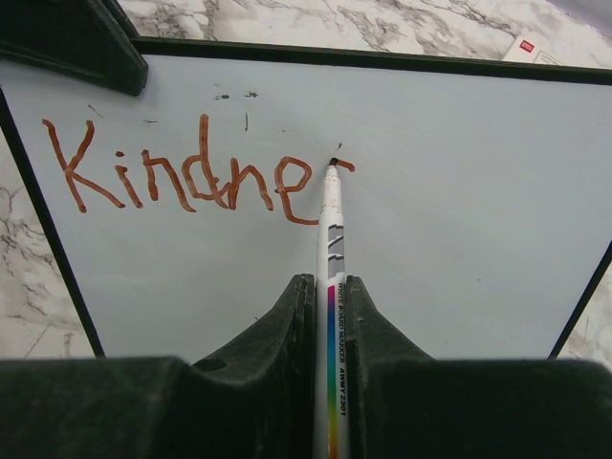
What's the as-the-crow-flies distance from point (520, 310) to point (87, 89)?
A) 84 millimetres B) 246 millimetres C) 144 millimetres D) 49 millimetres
B
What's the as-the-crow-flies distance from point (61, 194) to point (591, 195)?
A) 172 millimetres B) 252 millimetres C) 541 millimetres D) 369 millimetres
B
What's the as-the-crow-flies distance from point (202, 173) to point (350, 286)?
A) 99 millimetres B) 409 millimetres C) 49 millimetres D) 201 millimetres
A
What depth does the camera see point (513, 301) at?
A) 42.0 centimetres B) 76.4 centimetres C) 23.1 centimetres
C
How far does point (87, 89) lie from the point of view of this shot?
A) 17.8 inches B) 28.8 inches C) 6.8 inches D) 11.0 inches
C
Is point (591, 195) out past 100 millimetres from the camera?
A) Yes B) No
A
